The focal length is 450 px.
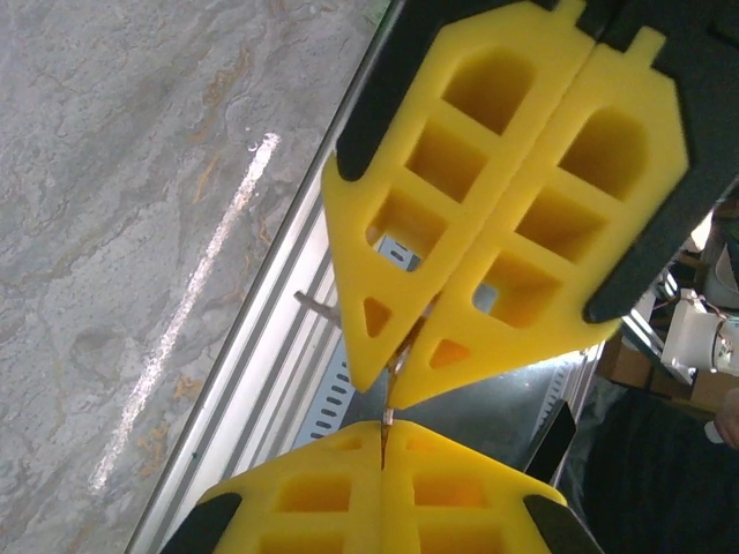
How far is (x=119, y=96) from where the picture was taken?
26.3 cm

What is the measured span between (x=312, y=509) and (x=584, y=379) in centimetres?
72.3

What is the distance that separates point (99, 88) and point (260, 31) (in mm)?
114

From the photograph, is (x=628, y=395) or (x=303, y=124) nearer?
(x=303, y=124)

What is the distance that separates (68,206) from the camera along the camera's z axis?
0.255 meters

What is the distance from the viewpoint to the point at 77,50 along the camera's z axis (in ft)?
0.812

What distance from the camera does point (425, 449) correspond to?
0.256ft

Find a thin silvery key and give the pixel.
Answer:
[388, 416]

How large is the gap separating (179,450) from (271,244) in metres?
0.159

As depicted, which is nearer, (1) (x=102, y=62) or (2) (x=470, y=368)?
(2) (x=470, y=368)

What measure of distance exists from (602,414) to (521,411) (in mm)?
410

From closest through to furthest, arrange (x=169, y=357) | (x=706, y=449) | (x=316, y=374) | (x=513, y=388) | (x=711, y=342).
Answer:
(x=169, y=357) → (x=316, y=374) → (x=513, y=388) → (x=706, y=449) → (x=711, y=342)

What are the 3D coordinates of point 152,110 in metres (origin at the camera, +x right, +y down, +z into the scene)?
(-0.131, -0.102, 0.275)

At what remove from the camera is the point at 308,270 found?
36.1cm

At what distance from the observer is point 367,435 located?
82 mm

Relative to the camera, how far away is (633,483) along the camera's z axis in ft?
2.556

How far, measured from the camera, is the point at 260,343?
1.124 ft

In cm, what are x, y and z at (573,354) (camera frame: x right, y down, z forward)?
(30.4, 11.5, 66.3)
